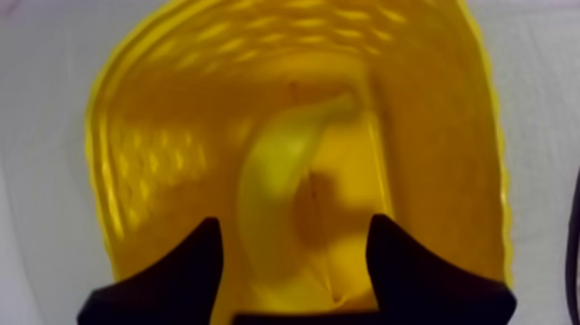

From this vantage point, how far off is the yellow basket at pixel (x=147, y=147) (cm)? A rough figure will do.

About 19cm

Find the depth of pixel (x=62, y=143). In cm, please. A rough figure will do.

About 30cm

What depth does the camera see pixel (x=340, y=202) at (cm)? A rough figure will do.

About 23cm

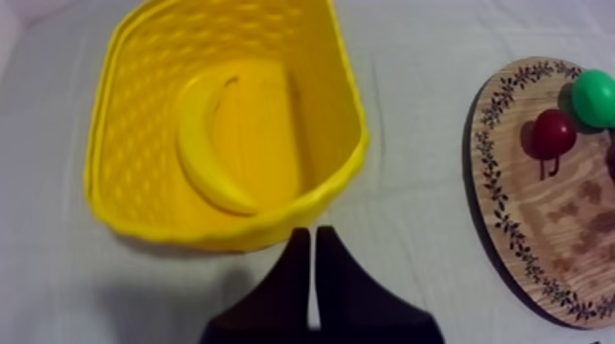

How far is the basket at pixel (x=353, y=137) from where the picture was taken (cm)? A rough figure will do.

About 22cm

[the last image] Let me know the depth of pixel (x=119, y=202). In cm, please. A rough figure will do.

About 23cm

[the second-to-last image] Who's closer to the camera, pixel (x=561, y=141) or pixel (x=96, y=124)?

Pixel (x=96, y=124)

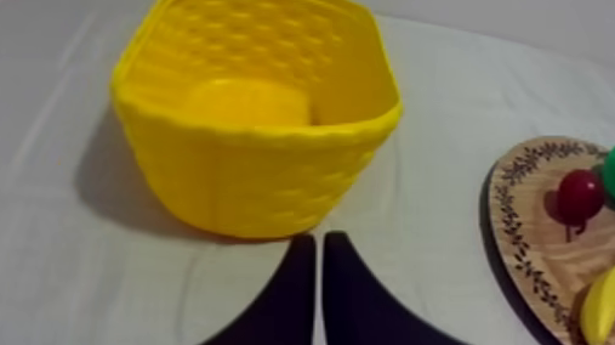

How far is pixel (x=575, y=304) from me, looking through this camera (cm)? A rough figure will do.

About 34cm

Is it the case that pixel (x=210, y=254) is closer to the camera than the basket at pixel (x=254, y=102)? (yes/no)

Yes

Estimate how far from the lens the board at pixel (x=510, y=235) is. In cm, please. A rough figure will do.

About 38cm

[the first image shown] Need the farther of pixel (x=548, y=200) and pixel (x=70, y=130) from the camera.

Pixel (x=70, y=130)

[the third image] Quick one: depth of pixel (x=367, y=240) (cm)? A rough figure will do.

About 37cm

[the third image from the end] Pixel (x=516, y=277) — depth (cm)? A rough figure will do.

About 22cm

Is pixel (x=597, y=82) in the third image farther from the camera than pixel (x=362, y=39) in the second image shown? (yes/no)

Yes

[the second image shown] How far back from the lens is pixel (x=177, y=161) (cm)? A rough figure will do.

About 33cm

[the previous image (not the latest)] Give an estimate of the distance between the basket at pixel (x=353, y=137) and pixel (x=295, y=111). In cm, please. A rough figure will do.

About 14cm

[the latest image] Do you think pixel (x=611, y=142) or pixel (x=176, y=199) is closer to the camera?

Pixel (x=176, y=199)

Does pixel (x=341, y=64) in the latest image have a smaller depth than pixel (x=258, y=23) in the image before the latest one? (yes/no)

No

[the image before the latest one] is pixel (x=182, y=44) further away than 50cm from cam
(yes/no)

No

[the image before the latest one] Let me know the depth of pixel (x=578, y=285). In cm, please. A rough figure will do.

About 26cm

